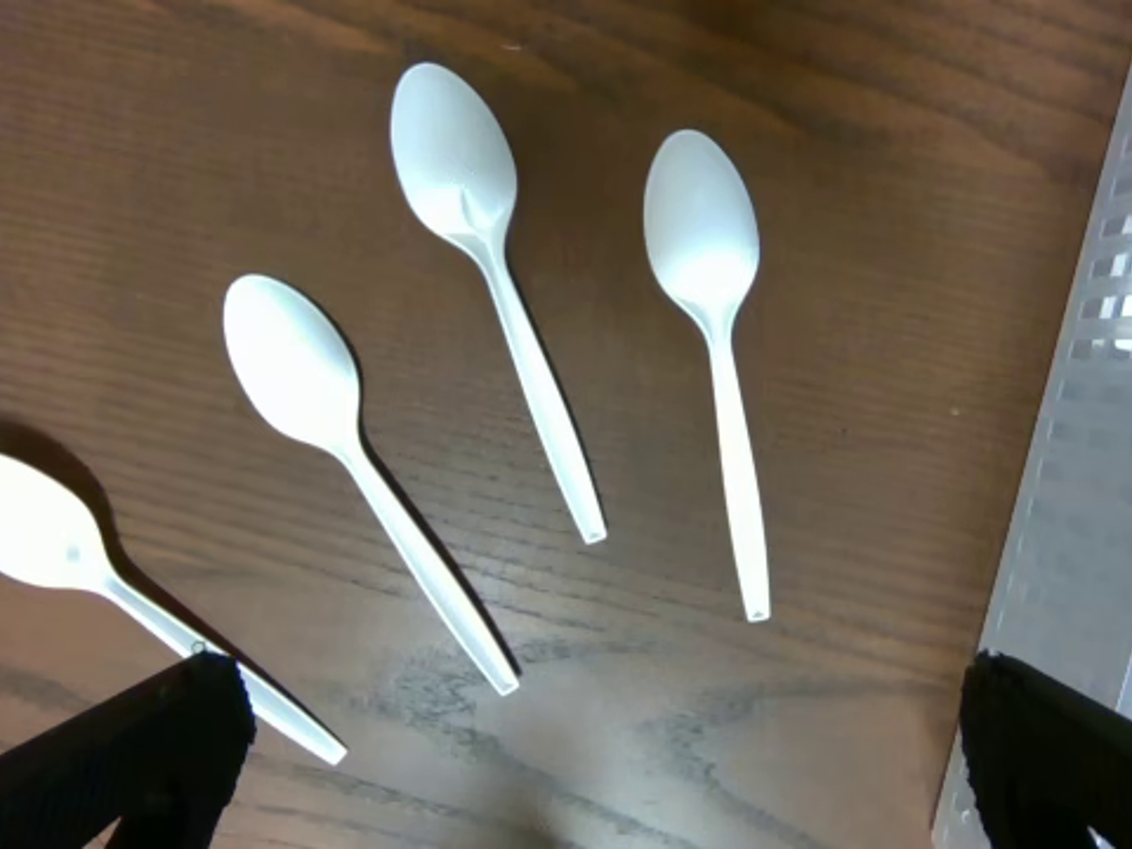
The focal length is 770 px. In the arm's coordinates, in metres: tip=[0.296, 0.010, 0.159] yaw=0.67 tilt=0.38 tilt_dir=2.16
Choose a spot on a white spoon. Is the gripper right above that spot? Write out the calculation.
White spoon: at (696, 203)
Going straight down, the gripper lands at: (574, 483)
Error right in the image ~ 0.039 m
Error up in the image ~ 0.094 m
Image right, in the arm's axes = (cos(yaw), sin(yaw)) = (cos(0.67), sin(0.67)) = (0.784, 0.621)
Image up, in the arm's axes = (-sin(yaw), cos(yaw)) = (-0.621, 0.784)
Move = error right * image right + error up * image up = 0.039 * (0.784, 0.621) + 0.094 * (-0.621, 0.784) = (-0.028, 0.098) m
New position = tip + move = (0.296, 0.010) + (-0.028, 0.098) = (0.268, 0.108) m
Length of the move = sqrt((-0.028)**2 + 0.098**2) = 0.102 m
Lined up (within 0.02 m)? 0.102 >= 0.02, so no
